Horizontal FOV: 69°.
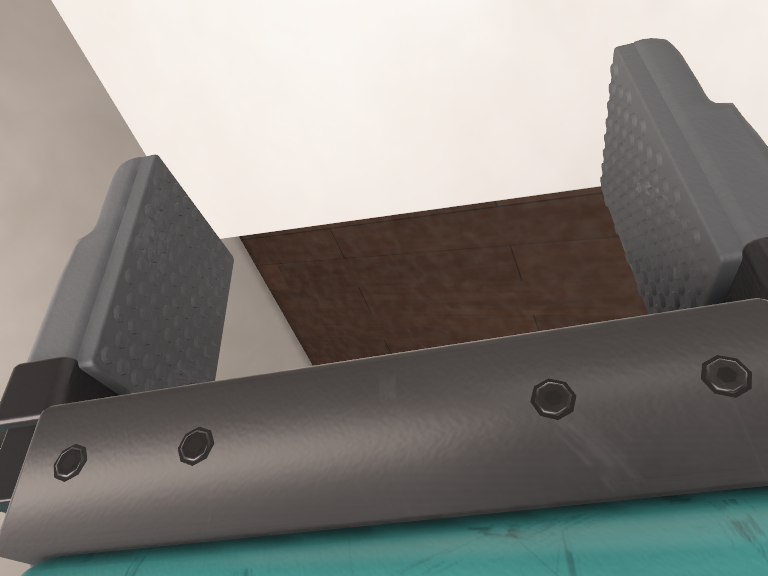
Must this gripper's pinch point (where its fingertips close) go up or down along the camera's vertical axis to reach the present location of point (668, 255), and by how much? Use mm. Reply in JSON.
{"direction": "down", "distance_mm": 22}

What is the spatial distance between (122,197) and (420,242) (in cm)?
161.2

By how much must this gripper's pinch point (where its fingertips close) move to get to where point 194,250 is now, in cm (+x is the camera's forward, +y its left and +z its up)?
(0.2, 4.6, -1.8)

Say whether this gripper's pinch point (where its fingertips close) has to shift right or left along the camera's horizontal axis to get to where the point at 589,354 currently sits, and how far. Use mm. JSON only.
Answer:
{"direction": "right", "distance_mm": 22}

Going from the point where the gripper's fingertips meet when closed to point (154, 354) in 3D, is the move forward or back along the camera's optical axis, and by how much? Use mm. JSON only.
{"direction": "back", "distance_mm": 20}

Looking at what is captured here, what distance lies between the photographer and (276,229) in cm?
81.8

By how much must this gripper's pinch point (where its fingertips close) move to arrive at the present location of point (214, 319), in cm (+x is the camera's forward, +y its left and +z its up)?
(0.4, 4.2, -3.4)

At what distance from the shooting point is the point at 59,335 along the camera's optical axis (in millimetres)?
95

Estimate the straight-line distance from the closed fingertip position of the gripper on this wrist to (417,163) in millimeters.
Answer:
500

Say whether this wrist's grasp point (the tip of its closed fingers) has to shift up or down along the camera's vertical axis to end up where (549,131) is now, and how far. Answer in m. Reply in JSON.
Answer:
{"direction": "up", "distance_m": 0.117}

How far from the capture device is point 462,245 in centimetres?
163.2

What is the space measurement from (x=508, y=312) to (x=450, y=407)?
1.668m

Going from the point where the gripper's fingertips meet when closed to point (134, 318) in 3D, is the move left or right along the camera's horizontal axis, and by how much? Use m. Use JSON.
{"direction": "left", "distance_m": 0.048}

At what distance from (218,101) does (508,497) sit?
75.2 centimetres

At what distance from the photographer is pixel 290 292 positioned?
2.247 m

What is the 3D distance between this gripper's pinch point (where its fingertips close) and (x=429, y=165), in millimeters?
494

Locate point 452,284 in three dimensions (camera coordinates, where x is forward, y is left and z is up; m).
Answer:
(1.745, -0.213, 0.011)

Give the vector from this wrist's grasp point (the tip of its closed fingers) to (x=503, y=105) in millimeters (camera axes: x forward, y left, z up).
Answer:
(396, -110, 144)

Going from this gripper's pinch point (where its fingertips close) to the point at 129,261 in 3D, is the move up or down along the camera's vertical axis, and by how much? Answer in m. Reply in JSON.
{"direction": "down", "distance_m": 0.022}

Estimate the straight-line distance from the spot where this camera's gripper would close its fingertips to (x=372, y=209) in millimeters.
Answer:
568
